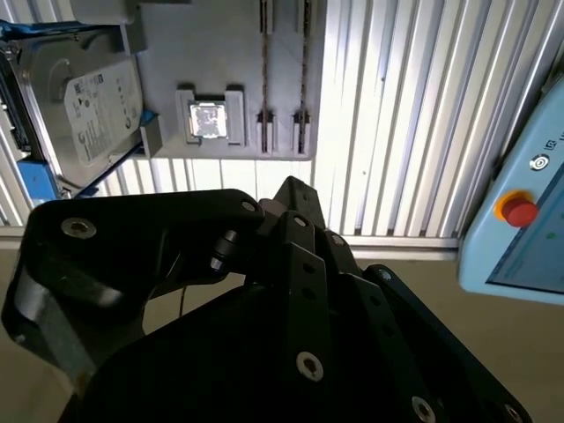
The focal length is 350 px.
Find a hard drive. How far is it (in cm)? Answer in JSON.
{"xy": [71, 88], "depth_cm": 23.0}
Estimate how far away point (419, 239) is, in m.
0.43
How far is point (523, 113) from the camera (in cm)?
34.5
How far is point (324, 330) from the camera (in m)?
0.07
